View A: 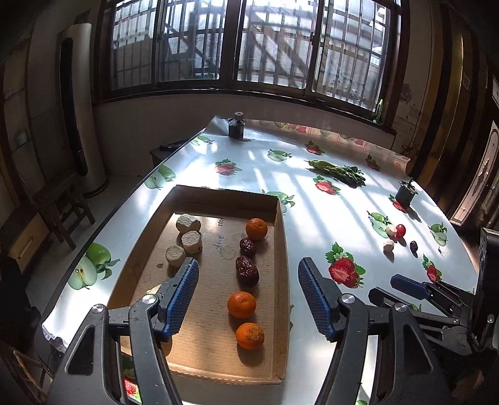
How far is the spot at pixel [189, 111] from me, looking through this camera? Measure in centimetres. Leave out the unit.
124.1

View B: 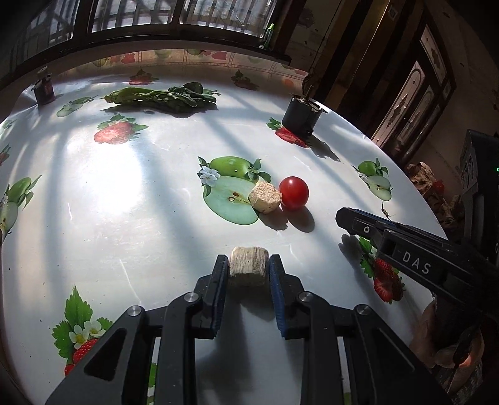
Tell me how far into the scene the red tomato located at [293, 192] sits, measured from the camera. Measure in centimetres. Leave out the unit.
16.5

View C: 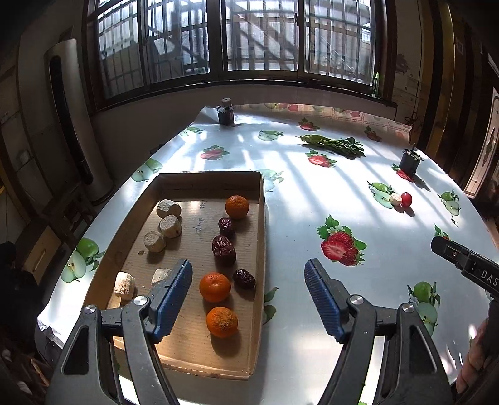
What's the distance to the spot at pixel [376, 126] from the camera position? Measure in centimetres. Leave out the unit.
57.6

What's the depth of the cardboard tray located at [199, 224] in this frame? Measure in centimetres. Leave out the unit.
28.1

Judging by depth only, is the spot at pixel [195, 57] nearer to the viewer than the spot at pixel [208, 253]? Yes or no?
No.

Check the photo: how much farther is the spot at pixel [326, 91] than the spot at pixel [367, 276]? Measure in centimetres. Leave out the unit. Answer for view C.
83.1

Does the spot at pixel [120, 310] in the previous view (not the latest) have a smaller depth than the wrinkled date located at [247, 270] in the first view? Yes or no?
Yes.

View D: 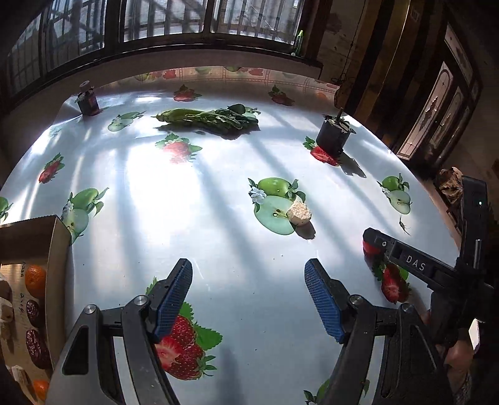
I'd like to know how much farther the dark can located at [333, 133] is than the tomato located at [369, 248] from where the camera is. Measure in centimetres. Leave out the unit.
11.6

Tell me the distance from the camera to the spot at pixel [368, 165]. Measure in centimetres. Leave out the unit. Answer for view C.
42.4

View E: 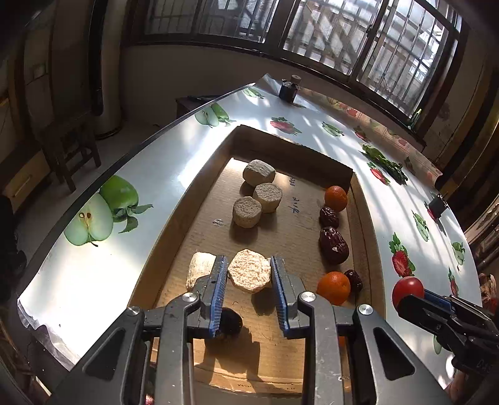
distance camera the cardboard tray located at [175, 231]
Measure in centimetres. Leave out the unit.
15.1

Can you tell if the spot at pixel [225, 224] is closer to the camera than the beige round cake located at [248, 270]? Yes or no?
No.

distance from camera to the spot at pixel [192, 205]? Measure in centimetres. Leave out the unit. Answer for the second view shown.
15.0

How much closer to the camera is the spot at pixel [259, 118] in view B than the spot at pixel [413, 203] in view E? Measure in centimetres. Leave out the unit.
7.2

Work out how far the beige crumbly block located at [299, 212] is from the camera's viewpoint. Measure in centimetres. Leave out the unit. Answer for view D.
21.0

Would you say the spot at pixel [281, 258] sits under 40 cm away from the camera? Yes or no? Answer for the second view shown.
Yes.

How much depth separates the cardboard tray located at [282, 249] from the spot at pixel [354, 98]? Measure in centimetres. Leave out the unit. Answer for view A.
85.6

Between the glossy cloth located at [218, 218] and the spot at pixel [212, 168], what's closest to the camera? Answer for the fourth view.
glossy cloth located at [218, 218]

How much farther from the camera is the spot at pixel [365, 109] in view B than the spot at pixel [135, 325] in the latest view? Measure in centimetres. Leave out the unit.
101.2

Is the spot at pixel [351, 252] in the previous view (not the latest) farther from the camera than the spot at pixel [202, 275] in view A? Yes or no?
No.

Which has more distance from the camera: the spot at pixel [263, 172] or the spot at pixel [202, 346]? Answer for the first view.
spot at pixel [263, 172]

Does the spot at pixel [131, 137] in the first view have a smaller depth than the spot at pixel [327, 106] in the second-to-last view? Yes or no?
No.

